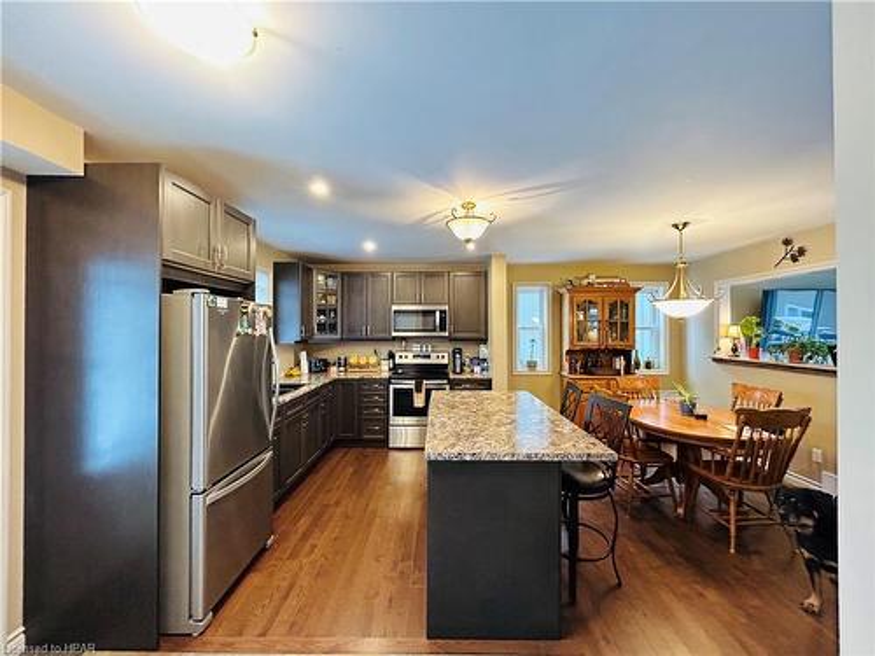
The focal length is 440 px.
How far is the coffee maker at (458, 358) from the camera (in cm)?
597.3
